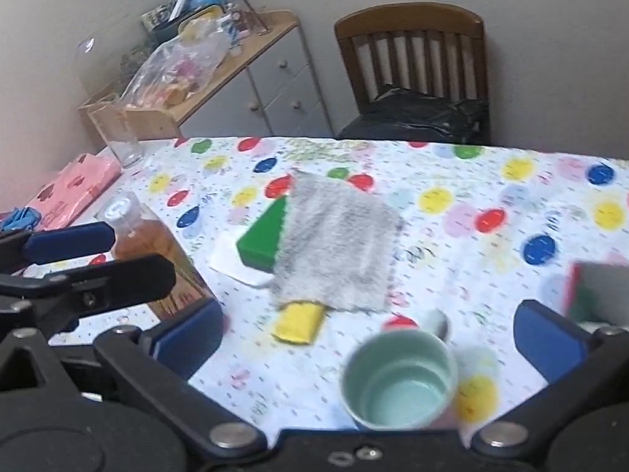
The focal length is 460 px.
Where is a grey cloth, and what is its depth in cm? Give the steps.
Position in the image: (335, 254)
Endpoints: (281, 236), (393, 256)
Apparent size = sqrt((393 - 281)**2 + (256 - 236)**2) = 114 px
Physical size ~ 12.9 cm
Depth = focal length * physical size / apparent size = 460 * 12.9 / 114 = 52.1 cm
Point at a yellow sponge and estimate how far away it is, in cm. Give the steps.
Position in the image: (298, 322)
Endpoints: (292, 344), (304, 301)
Apparent size = sqrt((304 - 292)**2 + (344 - 301)**2) = 45 px
Physical size ~ 4.7 cm
Depth = focal length * physical size / apparent size = 460 * 4.7 / 45 = 48.0 cm
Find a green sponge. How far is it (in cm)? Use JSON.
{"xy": [261, 239], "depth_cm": 52.4}
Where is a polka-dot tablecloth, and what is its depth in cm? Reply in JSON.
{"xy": [596, 220], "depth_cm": 48.3}
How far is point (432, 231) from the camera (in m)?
0.54
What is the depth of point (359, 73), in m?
1.37
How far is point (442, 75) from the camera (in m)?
1.26
